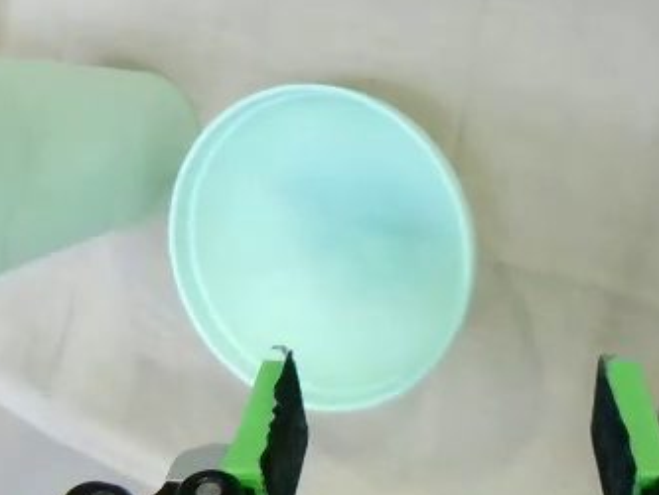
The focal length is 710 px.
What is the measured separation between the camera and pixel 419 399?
29.1 cm

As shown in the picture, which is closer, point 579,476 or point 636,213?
point 636,213

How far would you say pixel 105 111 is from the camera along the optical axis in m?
0.261

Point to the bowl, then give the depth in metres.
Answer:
(322, 247), 0.285 metres

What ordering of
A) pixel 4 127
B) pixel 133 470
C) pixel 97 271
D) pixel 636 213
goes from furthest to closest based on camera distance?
pixel 133 470 > pixel 97 271 > pixel 636 213 > pixel 4 127

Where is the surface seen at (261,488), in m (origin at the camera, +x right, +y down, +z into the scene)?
(-0.012, 0.038, 0.111)

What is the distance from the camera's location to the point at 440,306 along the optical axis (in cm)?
24.2

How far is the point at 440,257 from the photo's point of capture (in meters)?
0.255

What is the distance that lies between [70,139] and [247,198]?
0.072m

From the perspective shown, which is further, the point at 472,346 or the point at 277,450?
the point at 472,346

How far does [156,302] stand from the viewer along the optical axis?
343mm

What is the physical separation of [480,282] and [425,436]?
7.2 centimetres

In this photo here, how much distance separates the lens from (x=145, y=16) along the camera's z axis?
31.5 cm

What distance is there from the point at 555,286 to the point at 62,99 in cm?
19.2

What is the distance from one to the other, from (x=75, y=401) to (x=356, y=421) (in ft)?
0.516

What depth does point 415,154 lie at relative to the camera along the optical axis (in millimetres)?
231

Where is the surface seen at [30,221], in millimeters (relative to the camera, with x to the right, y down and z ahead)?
(-101, -7, 227)

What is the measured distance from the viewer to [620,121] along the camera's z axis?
23.3 centimetres
